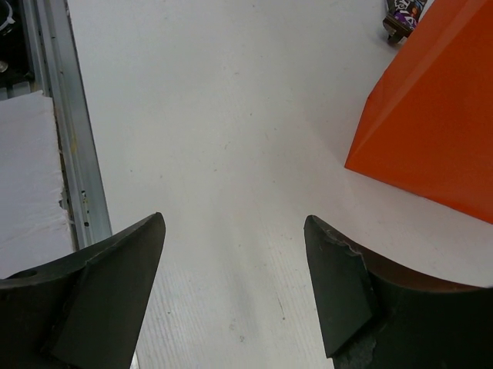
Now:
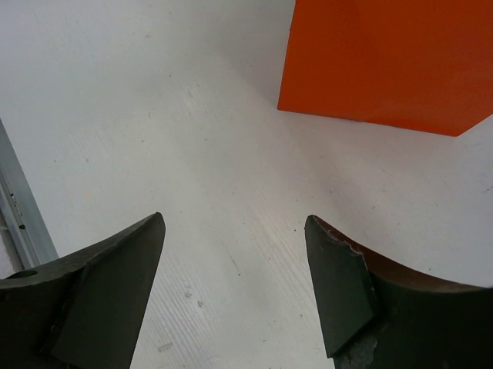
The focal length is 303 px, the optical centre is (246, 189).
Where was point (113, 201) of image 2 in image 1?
[177, 220]
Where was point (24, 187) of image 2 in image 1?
[97, 187]
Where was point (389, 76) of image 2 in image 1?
[467, 169]
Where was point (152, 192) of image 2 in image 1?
[215, 220]
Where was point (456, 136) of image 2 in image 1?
out of view
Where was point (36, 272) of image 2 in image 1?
on the gripper
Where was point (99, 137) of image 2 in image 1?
[175, 156]
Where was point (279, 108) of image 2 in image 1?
[346, 166]
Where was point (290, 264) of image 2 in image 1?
hidden
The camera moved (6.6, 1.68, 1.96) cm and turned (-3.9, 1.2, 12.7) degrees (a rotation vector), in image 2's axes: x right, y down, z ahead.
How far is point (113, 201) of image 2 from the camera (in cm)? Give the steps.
Same point in image 1: (177, 220)
Lens distortion: small
Without the rotation = (177, 220) rotated by (3.9, -1.2, -12.7) degrees = (177, 215)
Shift in x = 177 - 113 = 64 px
Pixels from centre = 177 - 246 = -69 px
Depth = (focal length * move right - pixels from centre * move ahead) / shift = (303 * 6.6 - (-69) * 1.96) / 64 = (1999.8 - (-135.24)) / 64 = 2135.04 / 64 = 33.4 cm
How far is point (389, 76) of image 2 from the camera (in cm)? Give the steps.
Same point in image 1: (467, 169)
Lens distortion: small
Without the rotation = (467, 169) rotated by (3.9, -1.2, -12.7) degrees = (448, 101)
Shift in x = 448 - 389 = 59 px
Pixels from centre = 448 - 246 = 202 px
Depth = (focal length * move right - pixels from centre * move ahead) / shift = (303 * 6.6 - 202 * 1.96) / 59 = (1999.8 - 395.92) / 59 = 1603.88 / 59 = 27.2 cm
